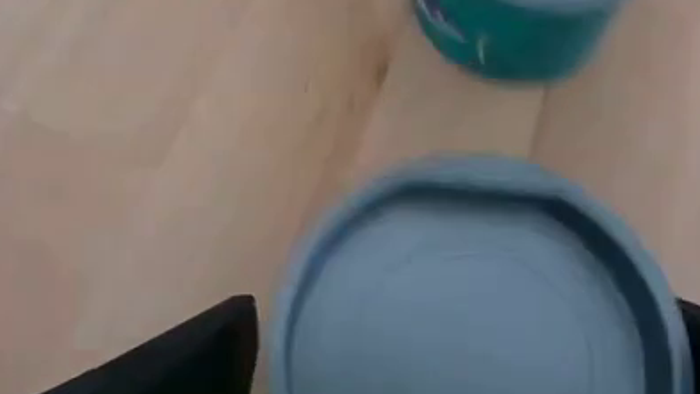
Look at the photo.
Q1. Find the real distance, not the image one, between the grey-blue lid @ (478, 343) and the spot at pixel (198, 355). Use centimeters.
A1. Just about 4.2 centimeters.

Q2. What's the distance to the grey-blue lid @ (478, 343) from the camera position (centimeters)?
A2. I'd say 9.0 centimeters.

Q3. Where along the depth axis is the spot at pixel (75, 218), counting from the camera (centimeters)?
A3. Approximately 15.0 centimeters.

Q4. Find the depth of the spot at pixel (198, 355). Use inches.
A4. 3.2 inches from the camera.

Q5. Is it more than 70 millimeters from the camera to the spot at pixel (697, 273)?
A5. Yes.

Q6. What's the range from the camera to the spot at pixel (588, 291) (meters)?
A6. I'd say 0.092 meters.

